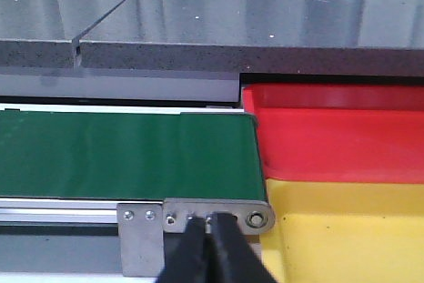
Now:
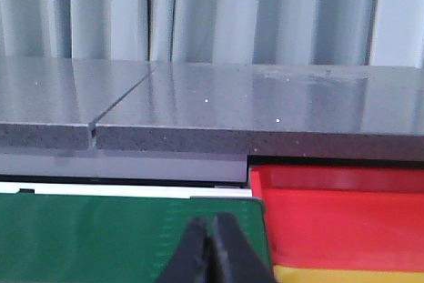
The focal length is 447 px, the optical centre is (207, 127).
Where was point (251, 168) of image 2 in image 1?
[243, 87]
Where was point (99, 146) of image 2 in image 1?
[85, 64]
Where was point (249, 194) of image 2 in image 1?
[242, 111]
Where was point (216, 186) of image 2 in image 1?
[207, 106]
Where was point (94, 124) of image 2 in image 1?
[78, 40]
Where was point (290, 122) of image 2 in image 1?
[285, 37]
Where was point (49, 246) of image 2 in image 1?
[38, 161]
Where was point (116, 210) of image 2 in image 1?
[105, 127]
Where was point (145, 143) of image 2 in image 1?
[133, 61]
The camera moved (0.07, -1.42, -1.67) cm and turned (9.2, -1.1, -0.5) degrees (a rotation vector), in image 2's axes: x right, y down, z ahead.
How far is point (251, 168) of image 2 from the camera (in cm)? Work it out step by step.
Match in image 1: (243, 87)
Lens distortion: small
Corrected for the turn = (243, 87) rotated by (-9.2, 1.1, 0.5) degrees = (252, 159)
Disparity in y = 159 − 168 = -9 px, too small to triangulate
Estimated depth ≈ 65.6 cm
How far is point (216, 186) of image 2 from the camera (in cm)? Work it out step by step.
Match in image 1: (207, 106)
Lens distortion: small
Corrected for the turn = (207, 106) rotated by (-9.2, 1.1, 0.5) degrees = (215, 178)
Disparity in y = 178 − 186 = -8 px, too small to triangulate
Estimated depth ≈ 67.0 cm
